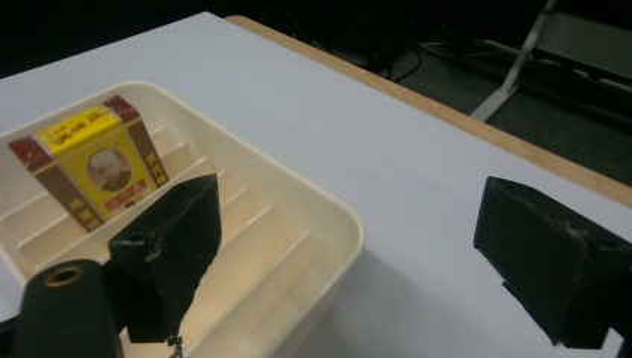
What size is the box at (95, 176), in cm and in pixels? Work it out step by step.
True size ≈ 6.3 cm
Edge pixels: (69, 118), (113, 215)
Size in pixels = √((113 − 69)² + (215 − 118)²) = 107 px
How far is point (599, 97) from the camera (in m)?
1.54
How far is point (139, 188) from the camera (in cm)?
21.1
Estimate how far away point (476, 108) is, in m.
1.52
